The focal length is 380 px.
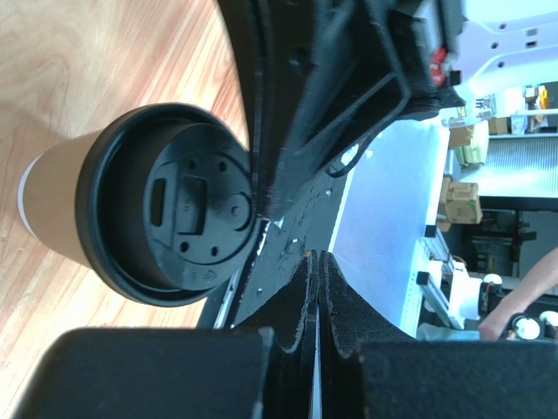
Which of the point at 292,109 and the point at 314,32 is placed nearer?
the point at 314,32

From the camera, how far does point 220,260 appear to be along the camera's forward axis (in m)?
0.17

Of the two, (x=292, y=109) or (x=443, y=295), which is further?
(x=443, y=295)

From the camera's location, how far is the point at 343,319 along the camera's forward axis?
3.18 inches

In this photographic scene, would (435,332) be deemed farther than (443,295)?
Yes

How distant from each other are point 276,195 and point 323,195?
0.29m

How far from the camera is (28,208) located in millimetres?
192

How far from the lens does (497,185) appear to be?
157.99 inches

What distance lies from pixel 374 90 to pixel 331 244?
1.100 feet

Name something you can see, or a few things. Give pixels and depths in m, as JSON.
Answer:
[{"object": "round black plastic lid", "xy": [135, 205], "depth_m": 0.141}]

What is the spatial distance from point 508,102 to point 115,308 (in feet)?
2.45

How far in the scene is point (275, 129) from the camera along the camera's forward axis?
0.13m

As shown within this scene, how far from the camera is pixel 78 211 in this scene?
140mm

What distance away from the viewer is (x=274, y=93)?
0.415ft

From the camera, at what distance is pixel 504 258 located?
4.03m

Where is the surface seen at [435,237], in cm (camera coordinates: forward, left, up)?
(80.2, -34.6, -6.2)

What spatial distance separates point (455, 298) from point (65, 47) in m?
1.00

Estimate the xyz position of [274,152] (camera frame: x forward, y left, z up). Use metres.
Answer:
(0.141, 0.001, 0.021)
